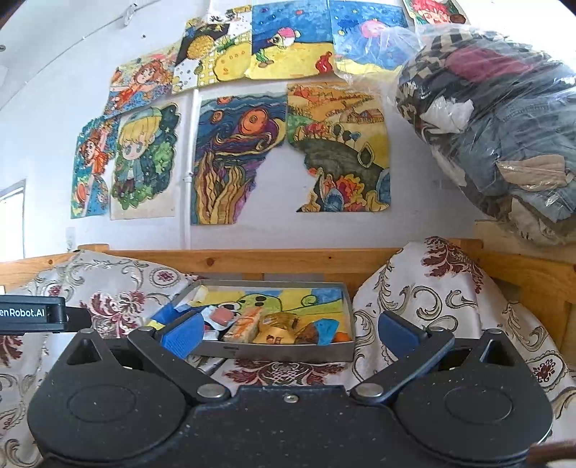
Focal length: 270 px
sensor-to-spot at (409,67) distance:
40 centimetres
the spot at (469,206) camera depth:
62 centimetres
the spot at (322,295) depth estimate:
60 centimetres
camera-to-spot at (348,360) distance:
37 centimetres
